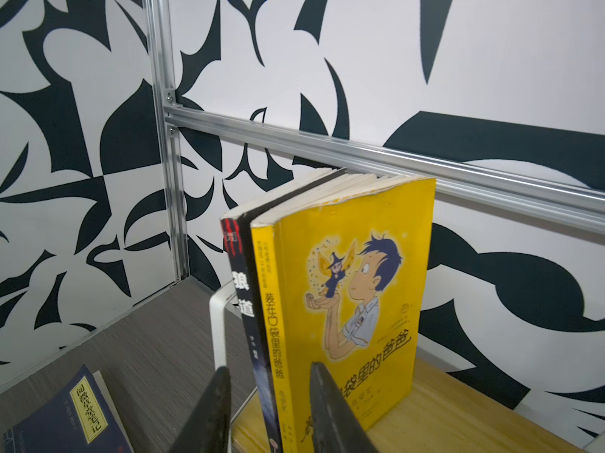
Check the photo: how much farther is the spot at (202, 284) than the dark neighbour seen at (240, 290)? No need to be exact. Reply in plain English.
=> Just about 536 mm.
Which is farther away in this picture, the spot at (540, 374) or the spot at (257, 356)? Reply in plain English.
=> It would be the spot at (540, 374).
From this vantage point, how far off is the spot at (269, 267)? No need to be exact. Reply in plain English.
=> That's 135 mm.
Let me know the depth of the spot at (29, 144). No need to be exact. Reply in plain English.
=> The depth is 359 mm.
Would you say the spot at (566, 63) is behind the spot at (377, 270), depth-wise, from the camera's view? Yes or no?
=> yes
